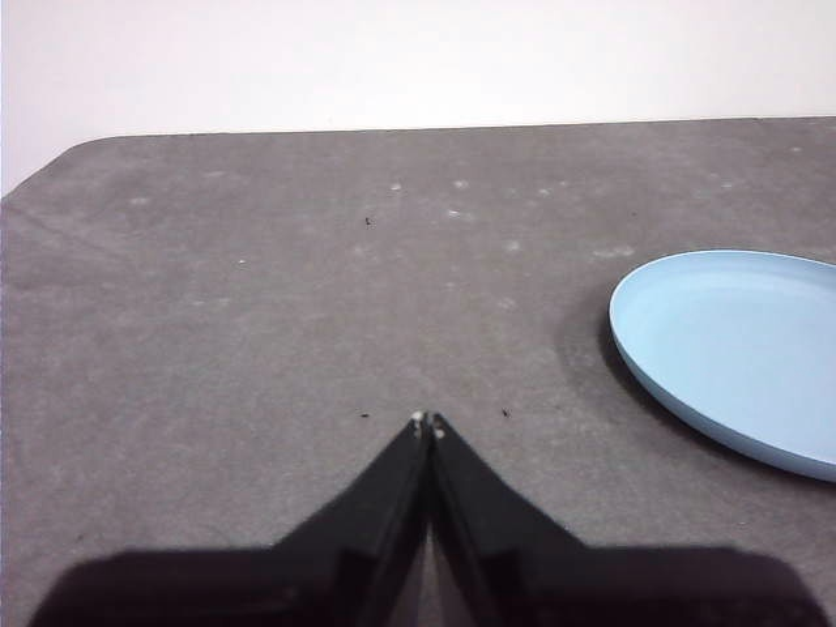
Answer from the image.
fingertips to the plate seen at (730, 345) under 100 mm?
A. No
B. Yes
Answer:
A
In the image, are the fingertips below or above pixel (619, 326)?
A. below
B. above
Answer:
A
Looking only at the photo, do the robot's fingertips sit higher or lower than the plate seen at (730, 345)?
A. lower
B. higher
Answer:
A
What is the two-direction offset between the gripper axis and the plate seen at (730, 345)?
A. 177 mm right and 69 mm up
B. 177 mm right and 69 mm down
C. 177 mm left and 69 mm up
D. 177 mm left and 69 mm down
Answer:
B
